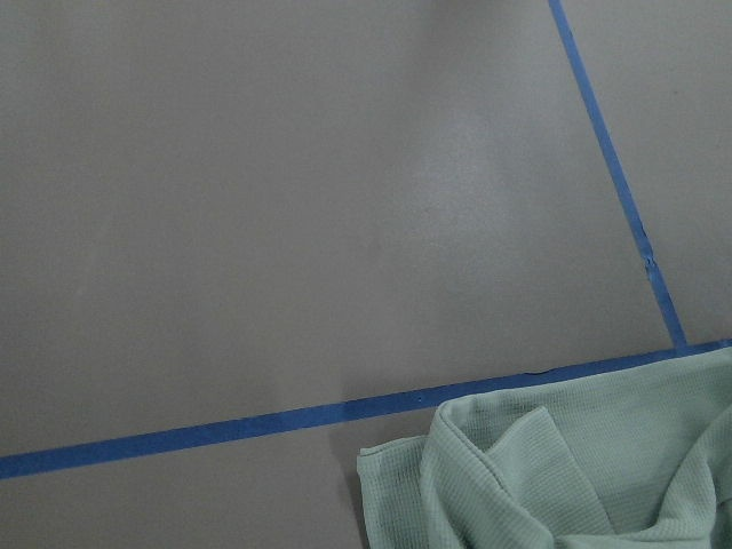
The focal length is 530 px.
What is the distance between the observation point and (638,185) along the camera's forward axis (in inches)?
13.94

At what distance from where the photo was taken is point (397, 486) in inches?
10.37

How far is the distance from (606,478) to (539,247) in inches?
5.29

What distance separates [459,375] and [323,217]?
4.64 inches

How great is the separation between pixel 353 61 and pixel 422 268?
0.149 meters

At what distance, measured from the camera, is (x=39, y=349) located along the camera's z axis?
264 millimetres

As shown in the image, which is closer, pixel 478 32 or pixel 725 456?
pixel 725 456

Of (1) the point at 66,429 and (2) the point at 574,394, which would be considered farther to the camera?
(2) the point at 574,394

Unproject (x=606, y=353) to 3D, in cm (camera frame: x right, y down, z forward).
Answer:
(13.9, 4.4, 30.7)

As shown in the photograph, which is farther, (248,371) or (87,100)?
(87,100)

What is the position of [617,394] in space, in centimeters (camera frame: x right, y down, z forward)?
(14.1, 6.6, 29.9)

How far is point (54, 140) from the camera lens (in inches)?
11.85

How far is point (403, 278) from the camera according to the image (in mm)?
304

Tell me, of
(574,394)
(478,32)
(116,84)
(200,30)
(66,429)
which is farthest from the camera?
(478,32)

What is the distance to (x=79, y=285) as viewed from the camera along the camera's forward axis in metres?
0.277

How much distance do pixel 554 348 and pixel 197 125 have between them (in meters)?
0.246

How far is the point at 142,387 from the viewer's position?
0.265 metres

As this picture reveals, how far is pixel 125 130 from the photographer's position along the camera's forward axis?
12.17 inches

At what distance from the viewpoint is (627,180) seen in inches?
13.94

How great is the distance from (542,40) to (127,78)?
0.284 m

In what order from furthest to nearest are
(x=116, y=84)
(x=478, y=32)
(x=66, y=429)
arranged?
(x=478, y=32), (x=116, y=84), (x=66, y=429)

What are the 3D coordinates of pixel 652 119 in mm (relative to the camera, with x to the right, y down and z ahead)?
(202, -112, 376)

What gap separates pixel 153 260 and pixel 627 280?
0.278 metres
